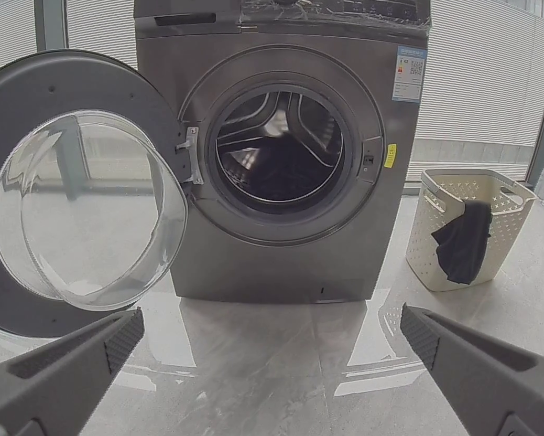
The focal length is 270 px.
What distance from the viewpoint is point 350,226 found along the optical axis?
65.4cm

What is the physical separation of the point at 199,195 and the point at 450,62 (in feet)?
4.633

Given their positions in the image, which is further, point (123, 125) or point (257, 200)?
point (257, 200)

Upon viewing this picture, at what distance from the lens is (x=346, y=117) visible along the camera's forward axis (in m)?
0.521

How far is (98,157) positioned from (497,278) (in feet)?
4.134

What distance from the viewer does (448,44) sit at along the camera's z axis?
1.060 meters

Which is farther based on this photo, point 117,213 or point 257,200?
point 257,200

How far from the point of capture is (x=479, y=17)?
968mm

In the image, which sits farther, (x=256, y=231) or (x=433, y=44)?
(x=433, y=44)

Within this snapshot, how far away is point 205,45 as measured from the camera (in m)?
0.433

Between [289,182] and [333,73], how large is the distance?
0.322m

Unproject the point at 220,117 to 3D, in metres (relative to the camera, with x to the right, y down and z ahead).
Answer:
(-0.103, -0.199, 0.513)

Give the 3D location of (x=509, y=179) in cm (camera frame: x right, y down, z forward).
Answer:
(86.3, -10.9, 79.3)

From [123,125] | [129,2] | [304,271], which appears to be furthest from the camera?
[129,2]

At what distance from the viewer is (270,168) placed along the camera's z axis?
2.438ft

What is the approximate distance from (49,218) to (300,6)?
1.713 ft

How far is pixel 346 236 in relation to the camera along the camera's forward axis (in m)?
0.670

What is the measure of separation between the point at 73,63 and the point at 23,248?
0.252 metres

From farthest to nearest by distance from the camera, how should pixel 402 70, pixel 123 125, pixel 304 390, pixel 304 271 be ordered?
1. pixel 304 271
2. pixel 304 390
3. pixel 402 70
4. pixel 123 125

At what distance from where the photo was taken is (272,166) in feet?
2.430

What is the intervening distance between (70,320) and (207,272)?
39.5 centimetres

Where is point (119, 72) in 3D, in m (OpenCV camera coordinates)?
(-0.227, -0.209, 0.330)

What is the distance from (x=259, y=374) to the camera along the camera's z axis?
0.629 metres
